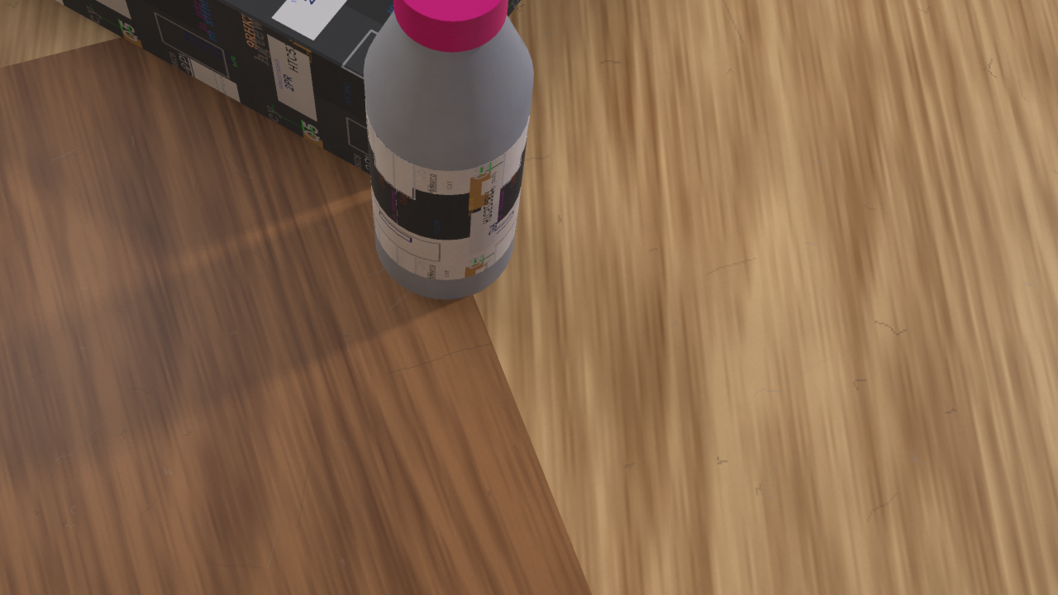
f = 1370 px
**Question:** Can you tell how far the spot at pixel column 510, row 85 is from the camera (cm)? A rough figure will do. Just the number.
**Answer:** 38

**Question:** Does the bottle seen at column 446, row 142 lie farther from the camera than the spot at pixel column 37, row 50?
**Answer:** Nope.

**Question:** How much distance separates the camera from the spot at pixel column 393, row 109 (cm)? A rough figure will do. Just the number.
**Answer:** 38

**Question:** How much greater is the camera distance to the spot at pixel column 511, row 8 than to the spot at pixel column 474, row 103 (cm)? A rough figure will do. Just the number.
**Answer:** 15

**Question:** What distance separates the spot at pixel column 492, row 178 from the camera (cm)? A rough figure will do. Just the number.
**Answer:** 40

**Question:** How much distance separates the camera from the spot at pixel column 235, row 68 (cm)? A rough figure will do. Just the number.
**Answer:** 47

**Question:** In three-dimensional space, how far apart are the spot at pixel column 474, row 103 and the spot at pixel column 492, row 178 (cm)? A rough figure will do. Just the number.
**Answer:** 4

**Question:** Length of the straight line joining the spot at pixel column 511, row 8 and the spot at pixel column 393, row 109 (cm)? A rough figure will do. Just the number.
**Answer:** 15

